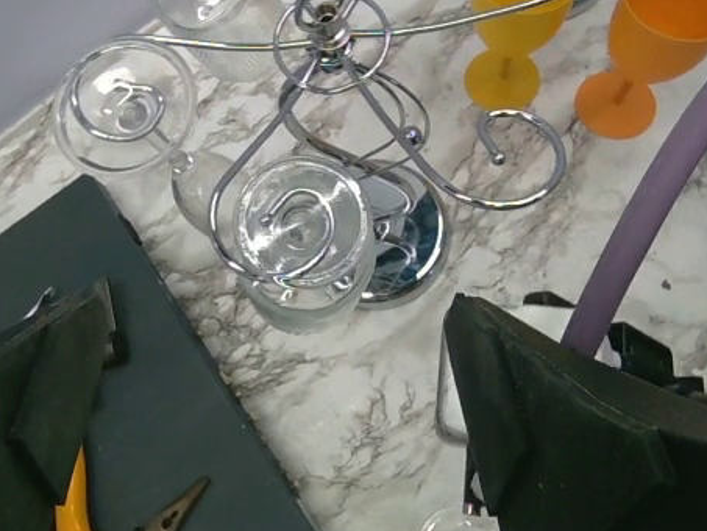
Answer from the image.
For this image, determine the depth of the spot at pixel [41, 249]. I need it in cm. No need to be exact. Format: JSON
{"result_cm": 58}
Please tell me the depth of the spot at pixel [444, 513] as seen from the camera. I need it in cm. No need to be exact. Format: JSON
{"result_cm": 53}
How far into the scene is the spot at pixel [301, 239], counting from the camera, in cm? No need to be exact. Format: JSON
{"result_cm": 25}
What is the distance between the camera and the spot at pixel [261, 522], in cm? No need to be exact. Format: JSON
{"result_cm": 50}
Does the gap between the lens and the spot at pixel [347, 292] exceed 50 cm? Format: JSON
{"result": false}
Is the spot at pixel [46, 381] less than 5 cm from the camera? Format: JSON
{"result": false}
